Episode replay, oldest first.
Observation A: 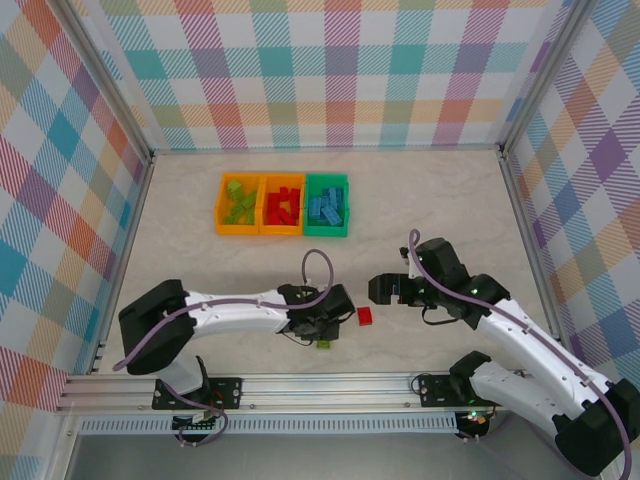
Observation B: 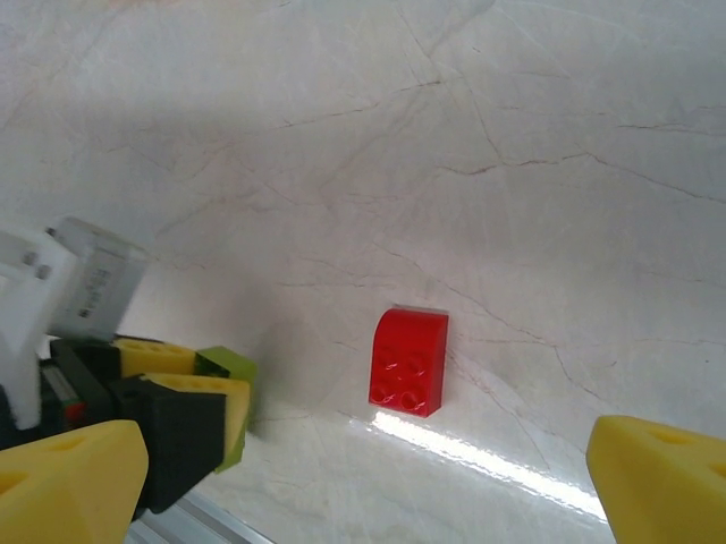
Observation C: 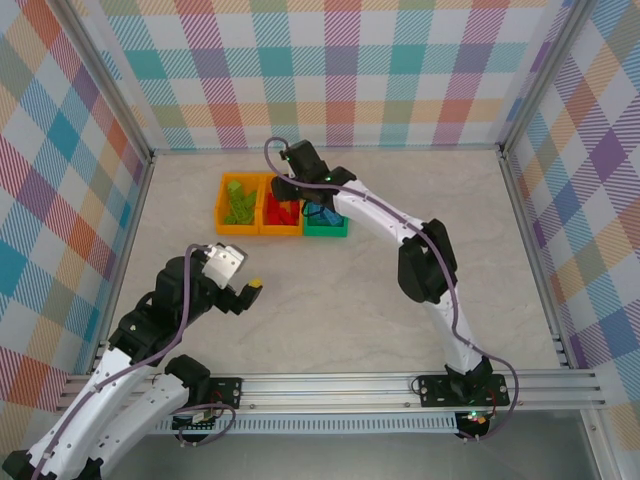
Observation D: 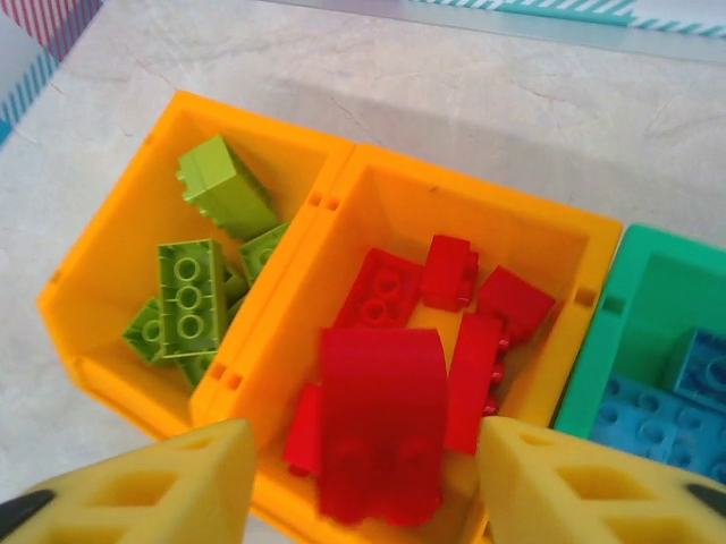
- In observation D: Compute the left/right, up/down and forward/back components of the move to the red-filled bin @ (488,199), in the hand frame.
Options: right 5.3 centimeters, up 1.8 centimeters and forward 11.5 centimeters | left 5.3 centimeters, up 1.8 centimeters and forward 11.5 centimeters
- right 5.3 centimeters, up 1.8 centimeters and forward 11.5 centimeters
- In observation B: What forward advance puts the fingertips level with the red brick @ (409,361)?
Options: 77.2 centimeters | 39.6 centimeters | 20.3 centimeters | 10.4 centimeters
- 10.4 centimeters
